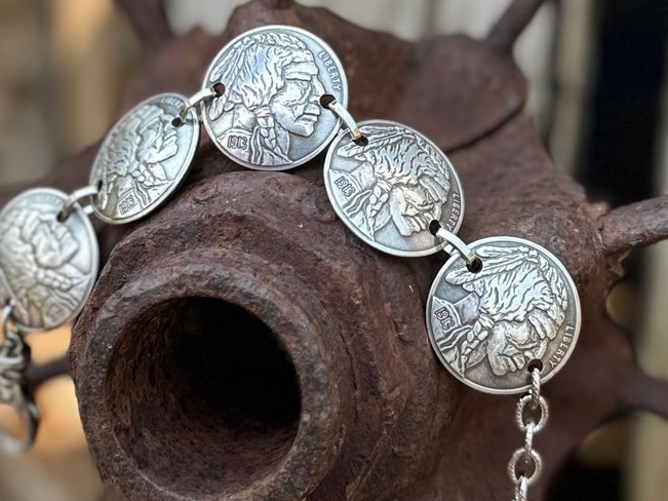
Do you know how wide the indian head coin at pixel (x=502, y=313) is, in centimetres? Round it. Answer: 2 cm.
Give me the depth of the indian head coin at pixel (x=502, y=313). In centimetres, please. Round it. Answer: 36 cm.
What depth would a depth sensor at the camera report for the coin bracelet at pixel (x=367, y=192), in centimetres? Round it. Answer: 36 cm.
